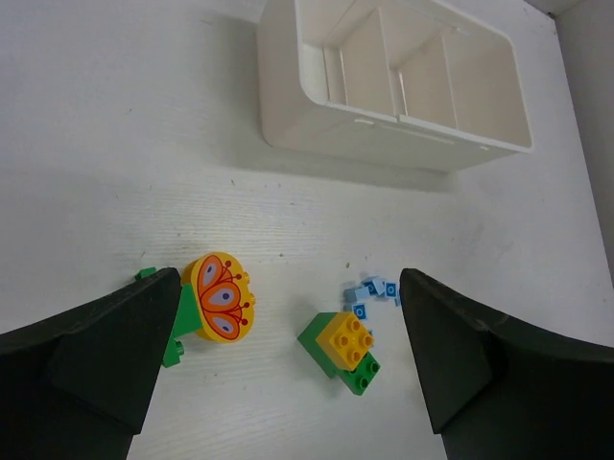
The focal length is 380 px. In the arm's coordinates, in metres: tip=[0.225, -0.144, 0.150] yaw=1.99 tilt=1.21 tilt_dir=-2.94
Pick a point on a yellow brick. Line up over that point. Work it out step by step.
Yellow brick: at (343, 339)
Spot straight below the gripper: (210, 300)
Error right in the picture ≈ 0.098 m
Error up in the picture ≈ -0.026 m
Picture right, in the arm's axes = (cos(yaw), sin(yaw)) = (cos(1.99), sin(1.99)) = (-0.407, 0.913)
Picture up, in the arm's axes = (-sin(yaw), cos(yaw)) = (-0.913, -0.407)
Move = error right * picture right + error up * picture up = 0.098 * (-0.407, 0.913) + (-0.026) * (-0.913, -0.407) = (-0.016, 0.100) m
New position = tip + move = (0.225, -0.144) + (-0.016, 0.100) = (0.209, -0.044) m
Length of the move = sqrt((-0.016)^2 + 0.100^2) = 0.101 m
Lined up already (within 0.02 m)? 0.101 >= 0.02, so no
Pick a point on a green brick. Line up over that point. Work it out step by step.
Green brick: at (357, 379)
Spot straight below the gripper: (210, 300)
Error right in the picture ≈ 0.122 m
Error up in the picture ≈ -0.057 m
Picture right, in the arm's axes = (cos(yaw), sin(yaw)) = (cos(1.99), sin(1.99)) = (-0.407, 0.913)
Picture up, in the arm's axes = (-sin(yaw), cos(yaw)) = (-0.913, -0.407)
Move = error right * picture right + error up * picture up = 0.122 * (-0.407, 0.913) + (-0.057) * (-0.913, -0.407) = (0.002, 0.135) m
New position = tip + move = (0.225, -0.144) + (0.002, 0.135) = (0.227, -0.009) m
Length of the move = sqrt(0.002^2 + 0.135^2) = 0.135 m
Lined up already (within 0.02 m)? 0.135 >= 0.02, so no
